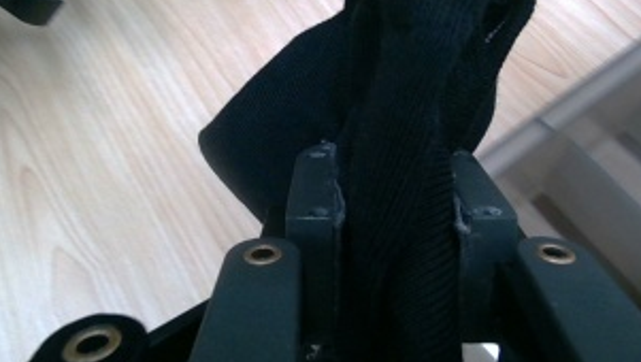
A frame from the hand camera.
proximity winner point (571,226) vs the black knitted cloth located at (405,94): black knitted cloth located at (405,94)
depth to point (382,145) (millimetres): 72
far object point (597,294) vs point (71,160): point (71,160)
